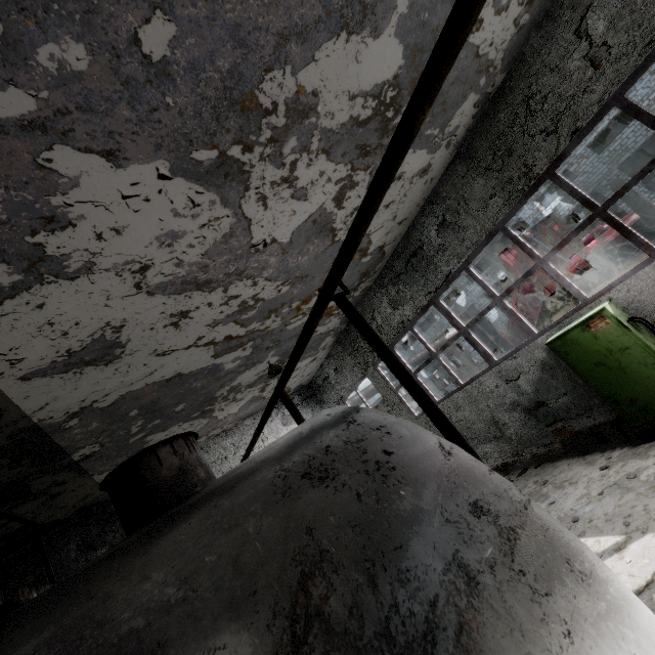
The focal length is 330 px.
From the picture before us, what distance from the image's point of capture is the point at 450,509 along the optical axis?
166 centimetres

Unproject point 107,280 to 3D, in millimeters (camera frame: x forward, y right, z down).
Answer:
(4453, -2985, -633)

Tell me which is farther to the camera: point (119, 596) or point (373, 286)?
point (373, 286)

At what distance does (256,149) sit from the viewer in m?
4.27

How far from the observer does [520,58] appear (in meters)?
6.08

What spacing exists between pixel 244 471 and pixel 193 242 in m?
3.69

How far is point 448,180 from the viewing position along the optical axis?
7.85m

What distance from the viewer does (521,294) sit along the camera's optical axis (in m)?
14.9

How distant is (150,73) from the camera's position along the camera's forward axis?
2.98 m

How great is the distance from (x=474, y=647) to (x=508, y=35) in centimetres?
784

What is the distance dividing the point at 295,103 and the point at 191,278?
3024 millimetres

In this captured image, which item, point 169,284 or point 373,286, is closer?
point 169,284

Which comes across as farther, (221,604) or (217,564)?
(217,564)

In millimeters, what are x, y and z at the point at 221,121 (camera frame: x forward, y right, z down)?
(3707, -1199, -2334)

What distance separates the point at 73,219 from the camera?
3.56m

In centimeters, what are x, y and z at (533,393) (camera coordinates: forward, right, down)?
(812, 511, 164)

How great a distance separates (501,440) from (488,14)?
9.37 metres

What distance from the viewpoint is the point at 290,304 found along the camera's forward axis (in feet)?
27.6

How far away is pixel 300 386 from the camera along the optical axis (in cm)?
1616

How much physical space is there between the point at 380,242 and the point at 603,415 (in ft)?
21.1

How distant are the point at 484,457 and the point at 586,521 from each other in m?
4.52

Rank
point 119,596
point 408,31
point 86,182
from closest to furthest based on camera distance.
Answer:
point 119,596
point 86,182
point 408,31

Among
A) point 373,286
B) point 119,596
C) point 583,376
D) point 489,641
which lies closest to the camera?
point 489,641
